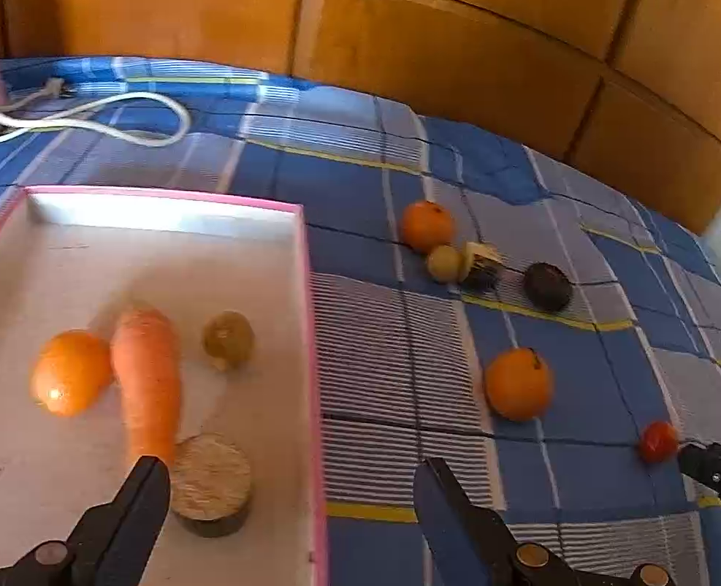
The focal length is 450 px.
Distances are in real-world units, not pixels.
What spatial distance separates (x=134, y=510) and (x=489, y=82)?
1.882 feet

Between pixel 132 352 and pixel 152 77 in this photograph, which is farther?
pixel 152 77

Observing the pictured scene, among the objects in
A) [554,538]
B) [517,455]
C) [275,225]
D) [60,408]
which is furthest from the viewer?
[275,225]

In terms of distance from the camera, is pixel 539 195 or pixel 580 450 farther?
pixel 539 195

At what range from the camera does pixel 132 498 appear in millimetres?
77

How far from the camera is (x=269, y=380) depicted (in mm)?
212

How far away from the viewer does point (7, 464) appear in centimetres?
13.9

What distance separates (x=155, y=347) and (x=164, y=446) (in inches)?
1.89

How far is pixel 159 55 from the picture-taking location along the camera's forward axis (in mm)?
443

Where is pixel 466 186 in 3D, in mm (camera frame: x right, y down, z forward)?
(106, -105, 427)

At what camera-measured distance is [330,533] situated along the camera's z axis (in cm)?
16.8

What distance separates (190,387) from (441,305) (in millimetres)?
171

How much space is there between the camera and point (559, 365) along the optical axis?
28.7cm

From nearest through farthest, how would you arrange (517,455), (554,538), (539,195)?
(554,538), (517,455), (539,195)

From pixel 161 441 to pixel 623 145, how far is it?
69.2cm

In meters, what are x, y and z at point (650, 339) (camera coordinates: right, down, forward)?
(0.271, 0.033, 0.352)

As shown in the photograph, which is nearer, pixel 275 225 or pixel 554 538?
pixel 554 538

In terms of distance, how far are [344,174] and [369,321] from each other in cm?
17.2

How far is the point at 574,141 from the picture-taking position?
567 millimetres

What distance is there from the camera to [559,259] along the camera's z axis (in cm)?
38.6

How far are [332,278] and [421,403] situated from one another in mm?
100

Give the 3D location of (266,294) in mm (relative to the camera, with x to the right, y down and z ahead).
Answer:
(-53, 0, 253)

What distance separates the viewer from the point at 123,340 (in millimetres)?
169
